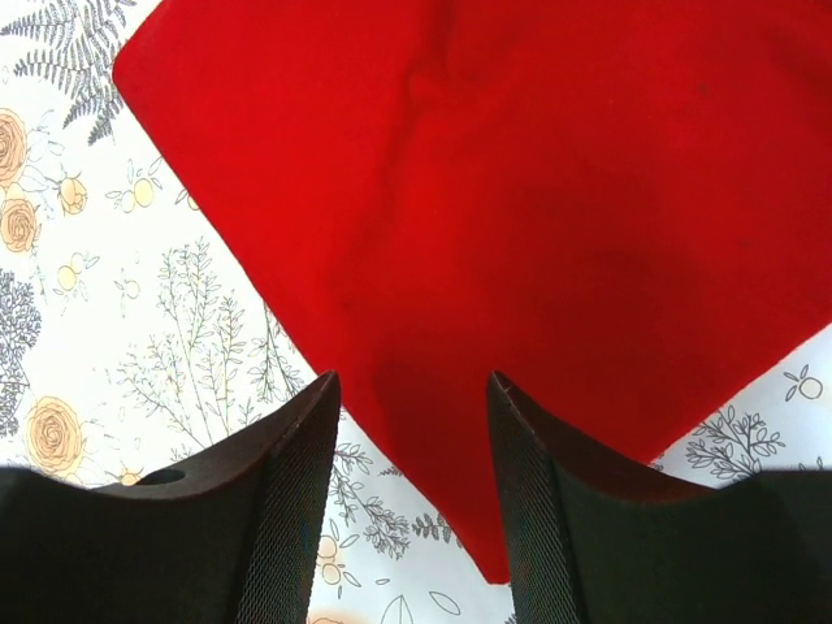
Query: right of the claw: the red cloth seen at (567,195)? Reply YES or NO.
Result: YES.
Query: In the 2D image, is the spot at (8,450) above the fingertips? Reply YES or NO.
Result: NO.
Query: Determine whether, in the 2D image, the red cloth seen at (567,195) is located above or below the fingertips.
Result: Above.
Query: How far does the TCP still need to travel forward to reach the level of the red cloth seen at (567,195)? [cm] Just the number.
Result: 4.8
